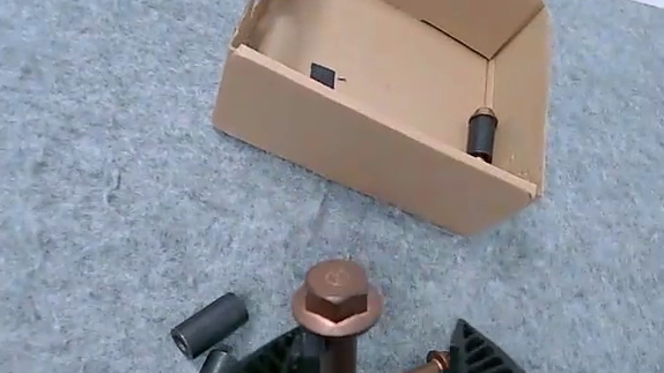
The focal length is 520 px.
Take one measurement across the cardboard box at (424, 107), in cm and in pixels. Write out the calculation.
Actual size ≈ 20.7 cm
Opposite edges: (215, 107), (546, 107)
Size in pixels = 546 - 215 = 331 px
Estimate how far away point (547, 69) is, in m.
0.352
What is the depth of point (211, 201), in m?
0.298
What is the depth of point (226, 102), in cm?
27.9
